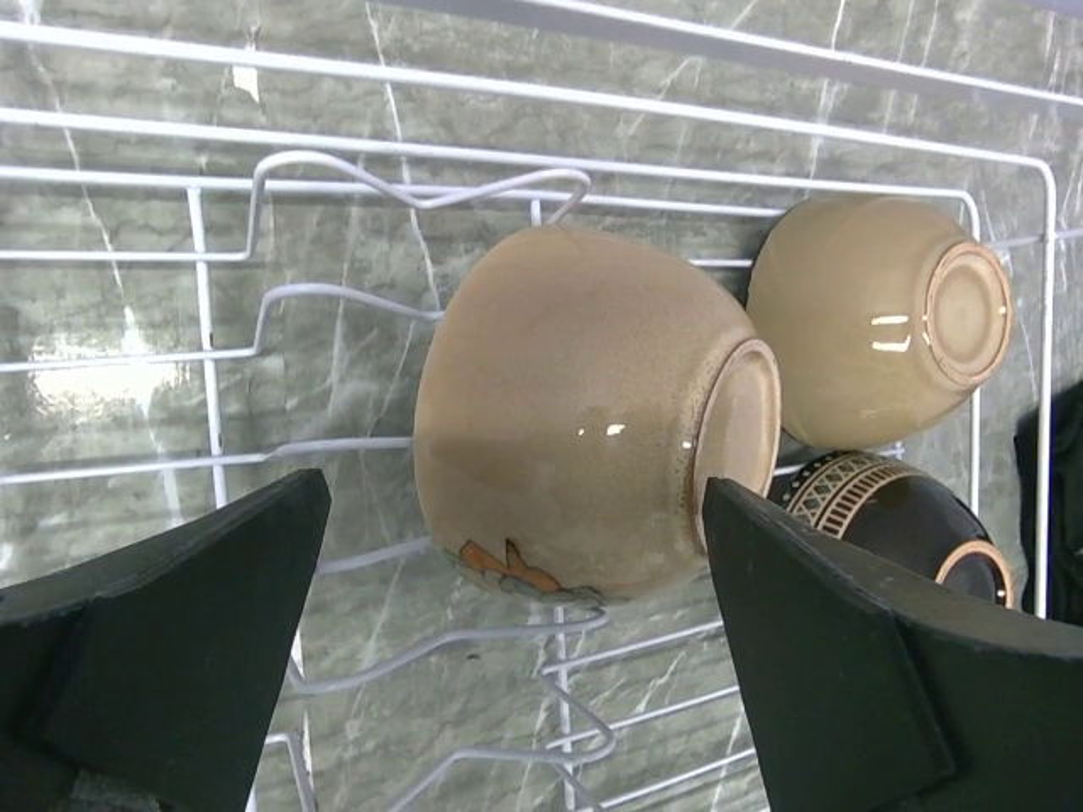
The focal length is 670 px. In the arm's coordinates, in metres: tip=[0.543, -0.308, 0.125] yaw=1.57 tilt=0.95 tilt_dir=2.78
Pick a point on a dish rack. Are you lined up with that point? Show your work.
Dish rack: at (544, 186)
Where the gripper would land if it went straight down: (503, 486)
Gap right in the image ≈ 0.054 m
Gap up in the image ≈ 0.103 m
Image right, in the arm's axes = (cos(yaw), sin(yaw)) = (cos(1.57), sin(1.57)) = (0.001, 1.000)
Image up, in the arm's axes = (-sin(yaw), cos(yaw)) = (-1.000, 0.001)
Move = gap right × image right + gap up × image up = 0.054 × (0.001, 1.000) + 0.103 × (-1.000, 0.001) = (-0.103, 0.054) m
Goal = tip + move = (0.543, -0.308) + (-0.103, 0.054) = (0.440, -0.254) m
Length of the move = √((-0.103)² + 0.054²) = 0.116 m
Lined up (within 0.02 m)? 0.116 ≥ 0.02, so no
